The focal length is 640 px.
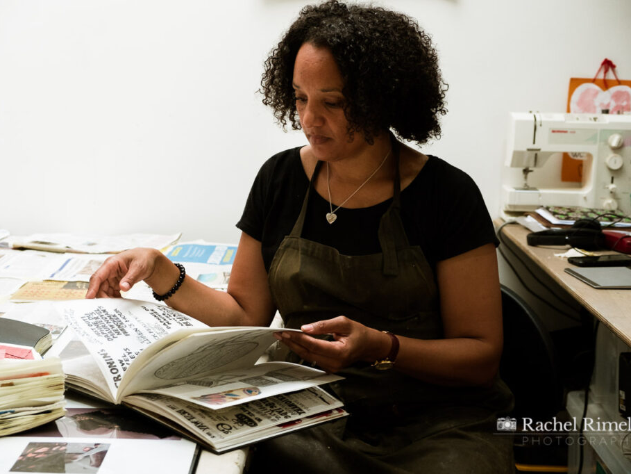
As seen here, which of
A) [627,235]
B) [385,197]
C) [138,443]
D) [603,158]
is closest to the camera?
[138,443]

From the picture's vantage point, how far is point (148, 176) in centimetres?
250

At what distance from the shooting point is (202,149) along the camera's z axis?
97.3 inches

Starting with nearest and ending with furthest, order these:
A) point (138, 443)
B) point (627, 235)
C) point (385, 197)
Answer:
point (138, 443) → point (385, 197) → point (627, 235)

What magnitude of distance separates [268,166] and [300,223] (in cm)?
18

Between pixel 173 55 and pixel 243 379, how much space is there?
1748 millimetres

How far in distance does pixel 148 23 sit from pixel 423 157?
4.79ft

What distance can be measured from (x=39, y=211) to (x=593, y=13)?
2.22 m

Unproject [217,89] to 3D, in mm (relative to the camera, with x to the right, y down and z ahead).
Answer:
(-373, -561, 2426)

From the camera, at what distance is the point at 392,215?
1.31 meters

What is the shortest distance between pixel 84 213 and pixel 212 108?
0.67 m

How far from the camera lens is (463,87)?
2.35 meters

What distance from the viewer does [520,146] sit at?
7.08ft

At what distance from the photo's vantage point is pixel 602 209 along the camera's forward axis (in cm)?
217

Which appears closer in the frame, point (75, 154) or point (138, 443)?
point (138, 443)

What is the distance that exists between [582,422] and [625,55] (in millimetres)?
1319

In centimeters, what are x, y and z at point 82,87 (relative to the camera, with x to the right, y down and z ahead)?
(-89, -57, 244)

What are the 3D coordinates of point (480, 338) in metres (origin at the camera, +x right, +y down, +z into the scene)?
(0.32, 0.20, 1.25)

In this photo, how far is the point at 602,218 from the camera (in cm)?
205

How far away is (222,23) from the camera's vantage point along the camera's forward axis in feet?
7.78

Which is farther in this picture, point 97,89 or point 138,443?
point 97,89

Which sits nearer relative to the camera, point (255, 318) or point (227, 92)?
point (255, 318)

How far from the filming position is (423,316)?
1301mm
